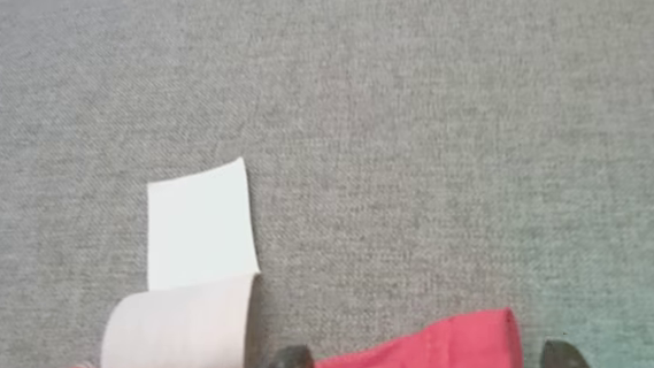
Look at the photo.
Prompt: is the spot at [345, 322] nearer to camera compared to the spot at [279, 64]
Response: yes

Prompt: is the tag seen at [197, 282] nearer to camera compared to the spot at [62, 48]
Response: yes

Prompt: is the spot at [487, 43] nearer to camera compared to the spot at [467, 320]
Response: no

Prompt: What depth would a depth sensor at the camera report for the spot at [369, 38]? Answer in m. Use a full sentence.
Response: Measured from the camera, the spot at [369, 38] is 0.168 m away.

Prompt: What depth does the camera see the spot at [62, 74] at? Answer in m. Use a full sentence.
Response: Relative to the camera, the spot at [62, 74] sits at a depth of 0.190 m.

